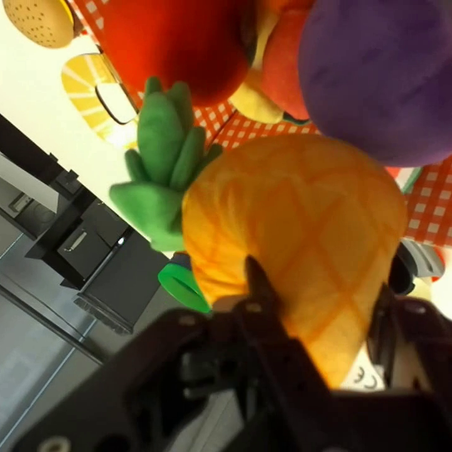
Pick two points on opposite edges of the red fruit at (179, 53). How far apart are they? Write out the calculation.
Physical span: about 7.2 cm
Endpoints: (106, 53), (253, 53)
Span in pixels = 253 - 106 = 147 px
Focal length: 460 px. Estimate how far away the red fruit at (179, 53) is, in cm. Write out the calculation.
Distance = focal length * physical span / span in pixels = 460 * 7.2 / 147 = 22.5 cm
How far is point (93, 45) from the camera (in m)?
0.473
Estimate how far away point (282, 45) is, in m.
0.205
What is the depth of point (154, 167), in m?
0.192
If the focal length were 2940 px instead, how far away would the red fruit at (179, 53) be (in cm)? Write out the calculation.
Distance = focal length * physical span / span in pixels = 2940 * 7.2 / 147 = 144.0 cm
